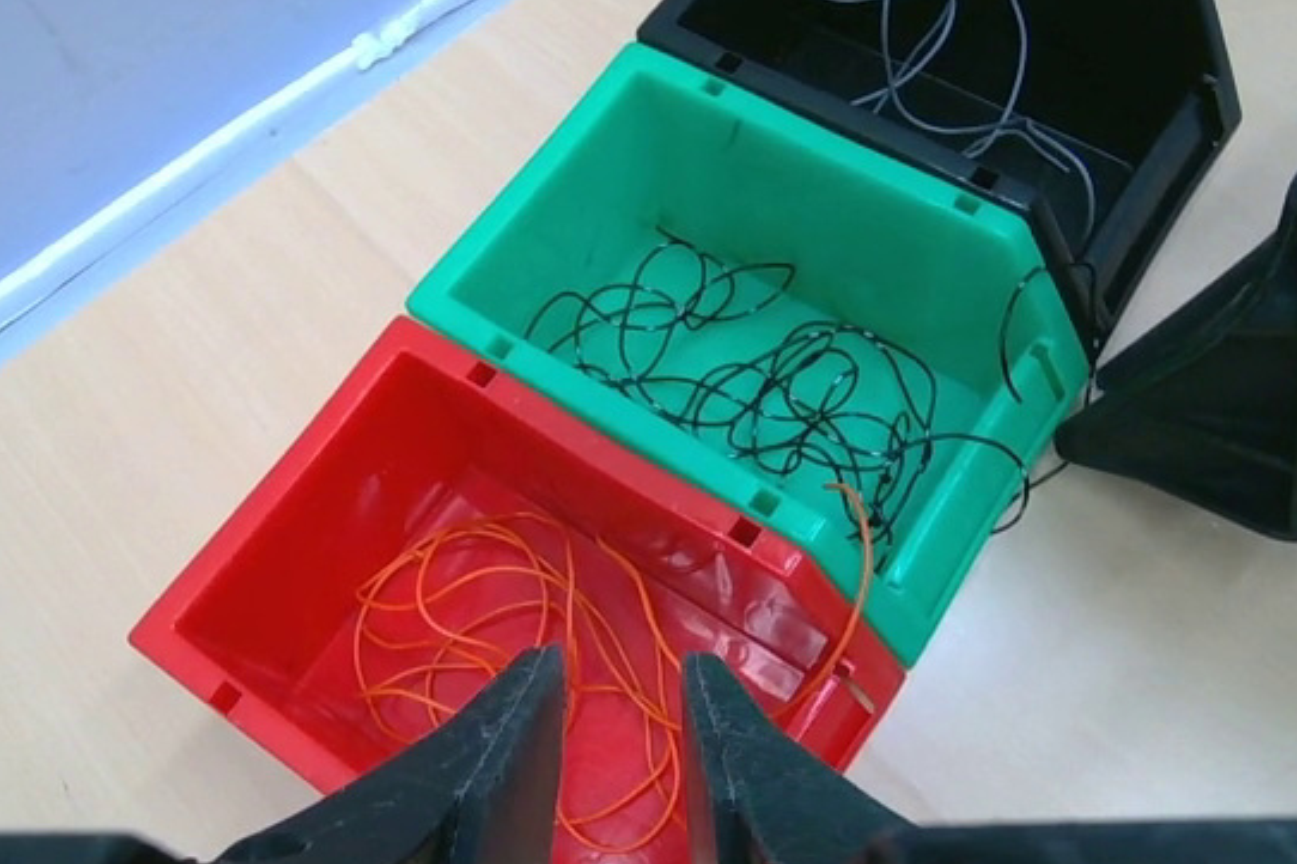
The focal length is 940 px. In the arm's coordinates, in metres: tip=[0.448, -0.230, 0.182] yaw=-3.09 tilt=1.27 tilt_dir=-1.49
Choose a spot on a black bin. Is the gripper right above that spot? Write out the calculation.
Black bin: pixel (1130, 89)
Where the gripper would land: (685, 801)
Offset right in the image ≈ 0.169 m
Offset up in the image ≈ 0.243 m
Image right, in the arm's axes = (cos(yaw), sin(yaw)) = (cos(-3.09), sin(-3.09)) = (-0.999, -0.052)
Image up, in the arm's axes = (-sin(yaw), cos(yaw)) = (0.052, -0.999)
Move = offset right * image right + offset up * image up = 0.169 * (-0.999, -0.052) + 0.243 * (0.052, -0.999) = (-0.156, -0.252) m
New position = tip + move = (0.448, -0.230) + (-0.156, -0.252) = (0.292, -0.482) m
Length of the move = sqrt((-0.156)^2 + (-0.252)^2) = 0.296 m
Lined up (within 0.02 m)? 0.296 >= 0.02, so no
